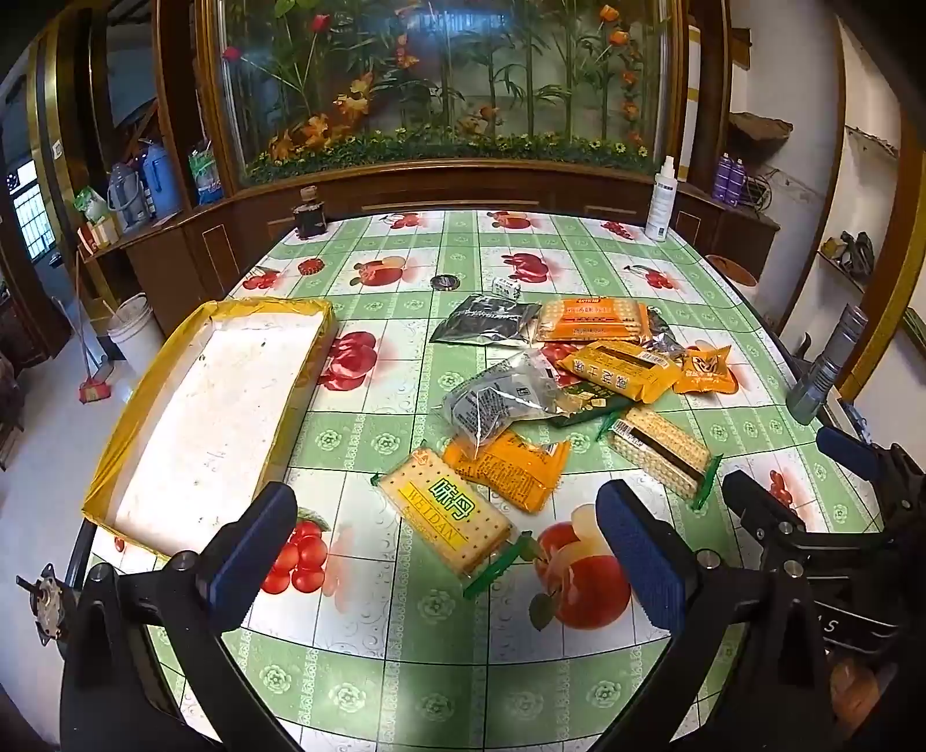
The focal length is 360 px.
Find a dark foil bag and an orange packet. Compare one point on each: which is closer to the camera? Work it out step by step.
Dark foil bag: pixel (487, 324), depth ≈ 34.2 cm
Orange packet: pixel (510, 469), depth ≈ 23.0 cm
Depths: 23.0 < 34.2
Closer to the camera: orange packet
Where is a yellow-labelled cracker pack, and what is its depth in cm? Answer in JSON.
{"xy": [446, 515], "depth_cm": 21.2}
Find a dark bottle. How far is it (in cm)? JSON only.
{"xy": [310, 214], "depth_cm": 57.5}
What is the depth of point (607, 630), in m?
0.16
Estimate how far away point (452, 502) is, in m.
0.22
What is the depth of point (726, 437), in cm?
25.5
